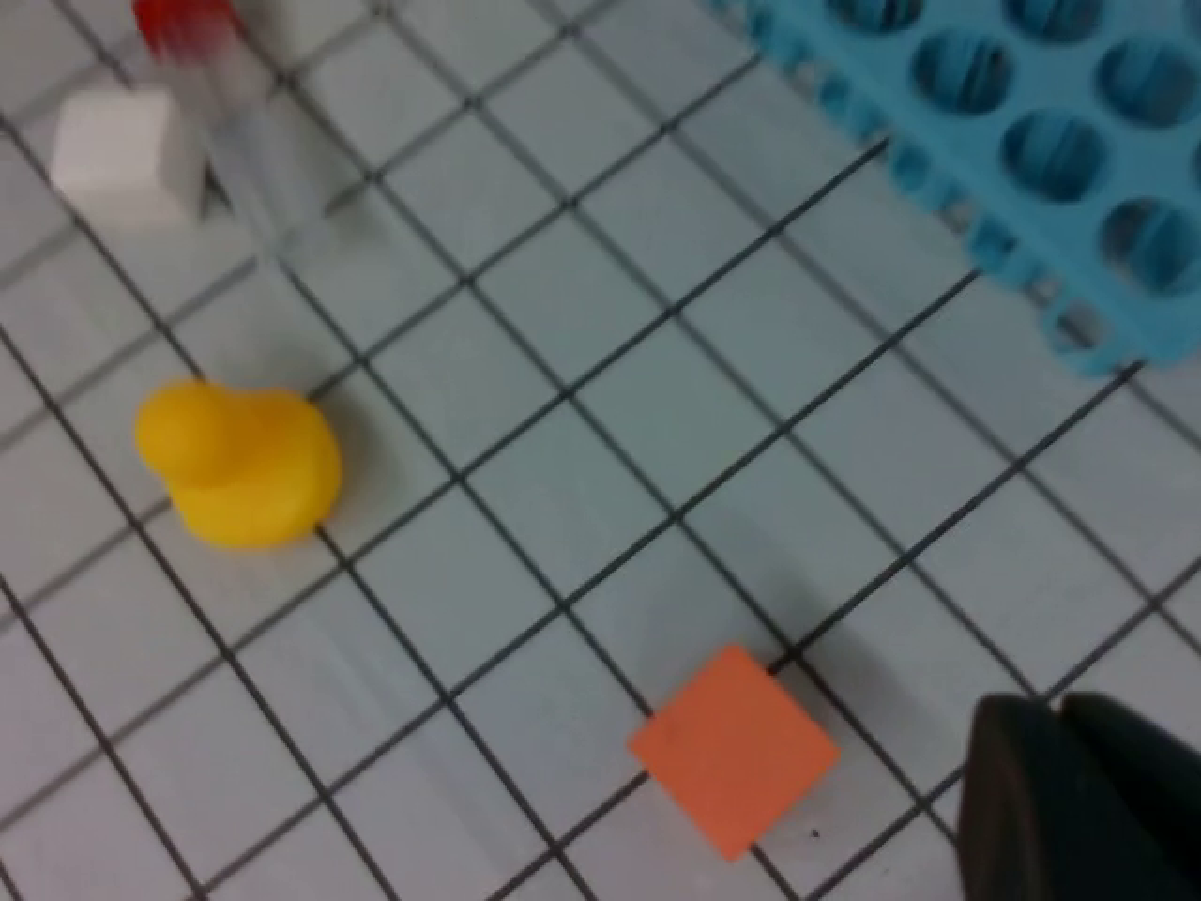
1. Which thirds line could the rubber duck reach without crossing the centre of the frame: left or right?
left
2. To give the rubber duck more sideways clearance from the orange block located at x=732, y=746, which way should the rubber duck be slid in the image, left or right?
left
